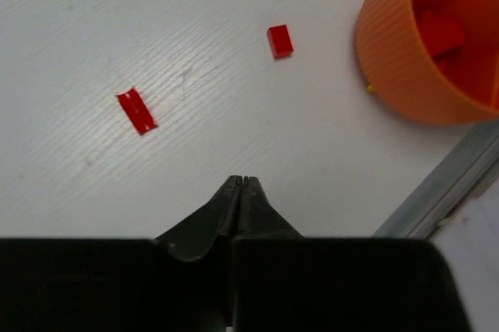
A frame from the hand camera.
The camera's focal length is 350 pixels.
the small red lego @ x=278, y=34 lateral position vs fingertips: 0.02 m right
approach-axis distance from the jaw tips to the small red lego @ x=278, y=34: 0.17 m
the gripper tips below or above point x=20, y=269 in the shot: above
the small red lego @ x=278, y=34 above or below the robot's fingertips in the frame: above
